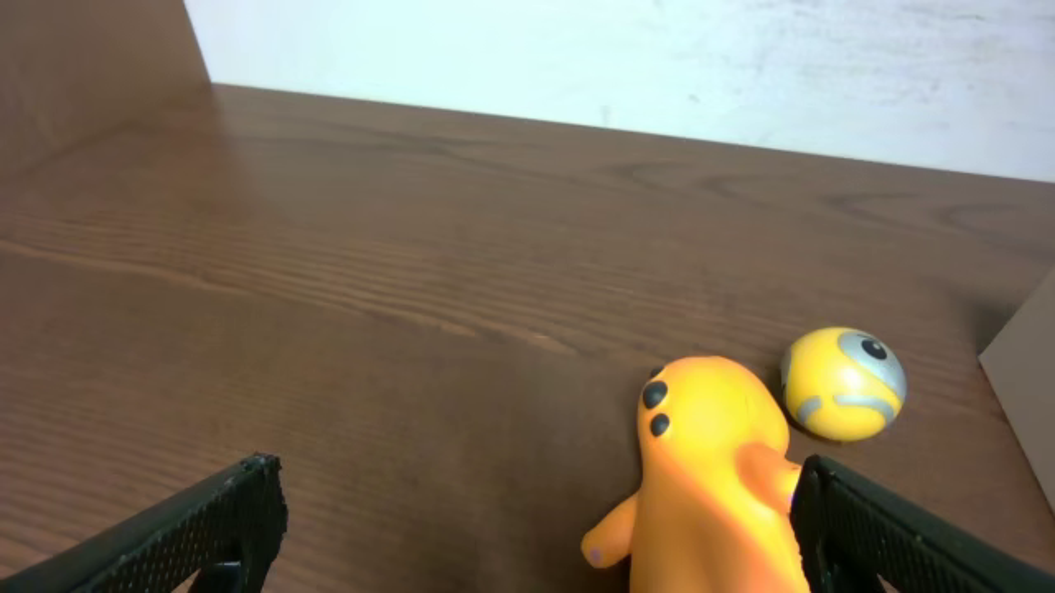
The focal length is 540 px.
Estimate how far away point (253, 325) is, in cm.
33.8
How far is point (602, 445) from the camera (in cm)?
27.8
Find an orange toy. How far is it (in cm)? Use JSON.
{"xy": [701, 527], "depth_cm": 18.8}
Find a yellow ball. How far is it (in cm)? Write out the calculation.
Location: (841, 368)
Endpoints: (844, 328), (844, 440)
Span in pixels = 440 - 328 = 112 px
Actual span ≈ 5.6 cm
Distance = focal length * actual span / span in pixels = 540 * 5.6 / 112 = 27.0 cm
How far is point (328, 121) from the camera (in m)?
0.59
